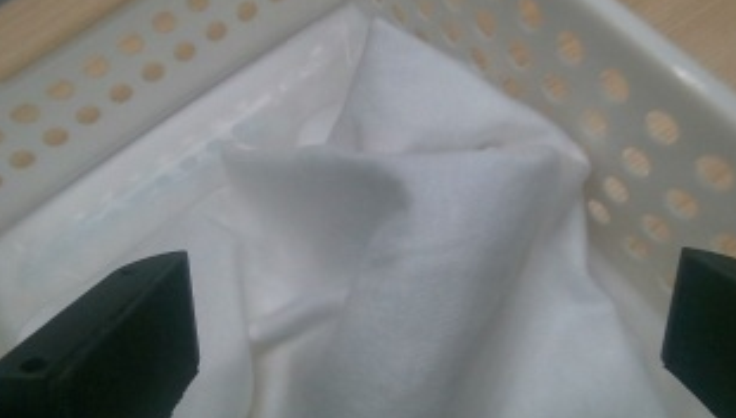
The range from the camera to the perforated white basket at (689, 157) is 12 centimetres.
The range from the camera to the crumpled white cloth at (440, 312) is 10 centimetres.
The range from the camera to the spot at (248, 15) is 21 centimetres.
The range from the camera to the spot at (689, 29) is 21 centimetres.
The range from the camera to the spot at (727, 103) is 10 centimetres.
